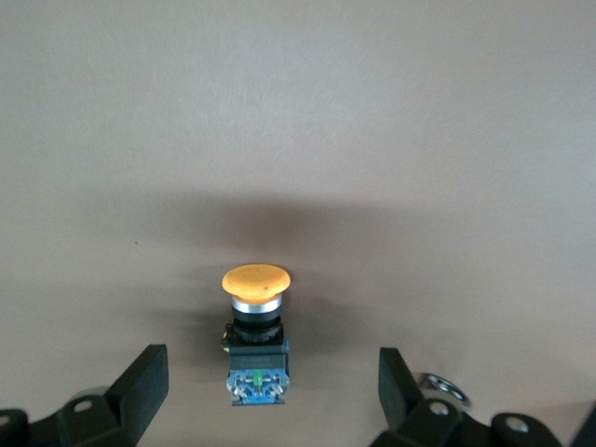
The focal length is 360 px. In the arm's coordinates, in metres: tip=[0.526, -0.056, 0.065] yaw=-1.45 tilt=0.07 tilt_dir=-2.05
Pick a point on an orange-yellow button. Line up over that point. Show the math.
Orange-yellow button: pixel (255, 283)
Spot straight below the gripper: (276, 317)
Offset right in the image: about -0.011 m
Offset up in the image: about 0.020 m
Image right, in the arm's axes = (cos(yaw), sin(yaw)) = (cos(-1.45), sin(-1.45)) = (0.121, -0.993)
Image up, in the arm's axes = (-sin(yaw), cos(yaw)) = (0.993, 0.121)
Move = offset right * image right + offset up * image up = -0.011 * (0.121, -0.993) + 0.020 * (0.993, 0.121) = (0.019, 0.013) m
Goal = tip + move = (0.526, -0.056) + (0.019, 0.013) = (0.545, -0.043) m
Length of the move = sqrt(0.019^2 + 0.013^2) = 0.023 m
Lined up before moving (within 0.02 m)? 0.023 >= 0.02, so no
